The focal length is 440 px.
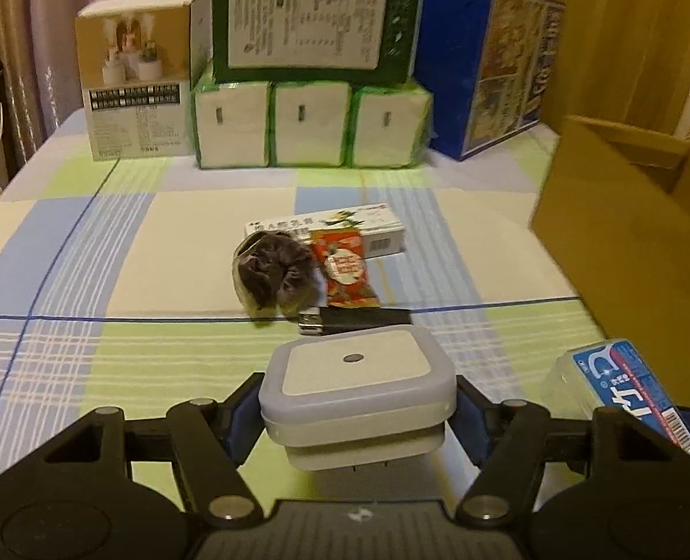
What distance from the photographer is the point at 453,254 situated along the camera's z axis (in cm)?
37.5

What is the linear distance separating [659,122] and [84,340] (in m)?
1.112

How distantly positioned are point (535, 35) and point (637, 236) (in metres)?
0.381

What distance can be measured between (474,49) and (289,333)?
0.367 metres

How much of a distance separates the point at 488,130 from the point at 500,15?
0.161 meters

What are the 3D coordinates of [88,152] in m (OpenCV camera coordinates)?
(-0.324, -0.160, 0.465)

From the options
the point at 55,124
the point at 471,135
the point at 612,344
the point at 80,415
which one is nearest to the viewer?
the point at 612,344

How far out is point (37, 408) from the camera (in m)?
0.223

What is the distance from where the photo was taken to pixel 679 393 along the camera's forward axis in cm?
22.8

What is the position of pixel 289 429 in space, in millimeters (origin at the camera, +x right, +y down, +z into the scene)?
(-16, 41, 115)

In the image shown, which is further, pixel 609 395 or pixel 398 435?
pixel 609 395

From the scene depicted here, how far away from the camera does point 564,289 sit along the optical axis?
35.5 cm

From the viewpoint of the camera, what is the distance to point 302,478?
21.8 cm

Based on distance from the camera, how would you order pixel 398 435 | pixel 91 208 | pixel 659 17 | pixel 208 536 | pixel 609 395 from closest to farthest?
pixel 208 536
pixel 398 435
pixel 609 395
pixel 91 208
pixel 659 17

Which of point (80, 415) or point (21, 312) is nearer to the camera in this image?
point (80, 415)

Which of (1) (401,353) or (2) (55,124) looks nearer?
(1) (401,353)

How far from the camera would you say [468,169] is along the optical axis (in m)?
0.499

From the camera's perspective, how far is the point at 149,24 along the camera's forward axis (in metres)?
0.356

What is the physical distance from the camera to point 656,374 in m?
0.252

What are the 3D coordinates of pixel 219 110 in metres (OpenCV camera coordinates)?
(-0.127, -0.170, 0.404)

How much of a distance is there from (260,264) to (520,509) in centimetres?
24.7

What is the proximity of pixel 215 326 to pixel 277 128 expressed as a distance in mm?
233

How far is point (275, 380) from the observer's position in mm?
127
